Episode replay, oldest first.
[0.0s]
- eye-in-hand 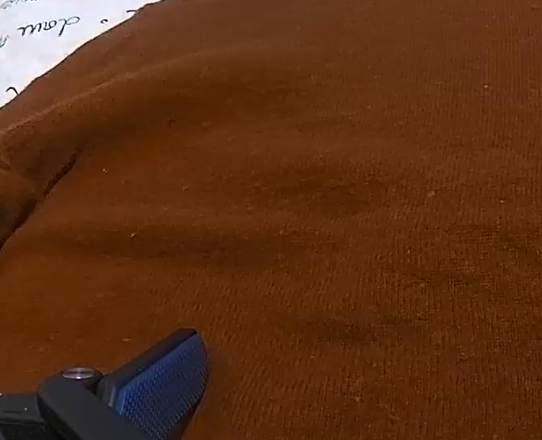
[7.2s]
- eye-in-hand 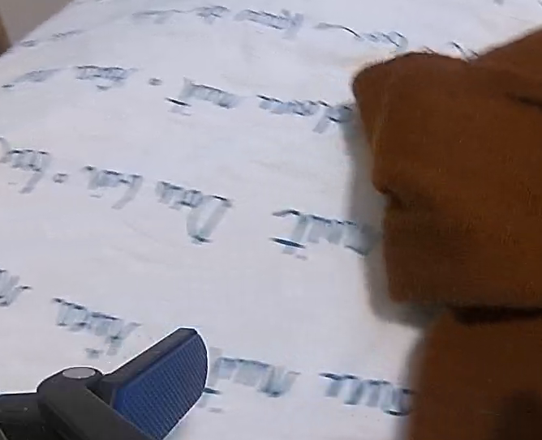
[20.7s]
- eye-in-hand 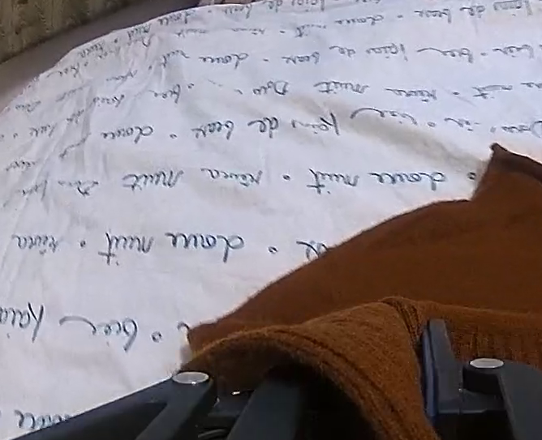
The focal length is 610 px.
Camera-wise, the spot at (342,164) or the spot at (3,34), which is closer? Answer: the spot at (342,164)
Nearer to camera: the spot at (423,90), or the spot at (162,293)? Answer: the spot at (162,293)
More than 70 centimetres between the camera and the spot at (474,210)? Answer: no
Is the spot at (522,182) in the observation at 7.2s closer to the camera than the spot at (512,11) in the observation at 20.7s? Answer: yes
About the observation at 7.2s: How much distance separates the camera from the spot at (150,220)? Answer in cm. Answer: 26.5 centimetres
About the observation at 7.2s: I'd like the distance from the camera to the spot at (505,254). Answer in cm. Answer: 19.0 centimetres
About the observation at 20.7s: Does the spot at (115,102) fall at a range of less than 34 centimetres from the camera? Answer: no
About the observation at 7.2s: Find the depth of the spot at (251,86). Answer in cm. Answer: 31.4 centimetres
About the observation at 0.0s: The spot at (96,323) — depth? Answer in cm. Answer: 18.5 centimetres
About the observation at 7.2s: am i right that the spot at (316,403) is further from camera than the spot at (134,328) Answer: no
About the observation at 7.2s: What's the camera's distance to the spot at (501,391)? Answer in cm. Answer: 17.4 centimetres
